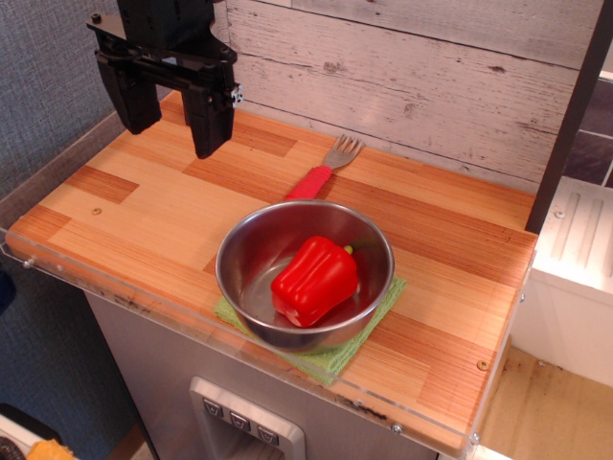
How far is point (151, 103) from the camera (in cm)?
37.1
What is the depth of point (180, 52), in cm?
30.5
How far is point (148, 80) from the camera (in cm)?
33.8
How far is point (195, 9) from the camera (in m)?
0.317
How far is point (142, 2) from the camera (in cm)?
29.3
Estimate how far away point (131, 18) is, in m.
0.304
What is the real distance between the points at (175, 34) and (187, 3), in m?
0.017
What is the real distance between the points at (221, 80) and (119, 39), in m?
0.065
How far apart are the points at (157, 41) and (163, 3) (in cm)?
2.0
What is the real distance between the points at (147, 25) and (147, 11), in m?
0.008
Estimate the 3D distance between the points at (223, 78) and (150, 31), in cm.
4.4
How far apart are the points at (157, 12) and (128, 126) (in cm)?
9.1
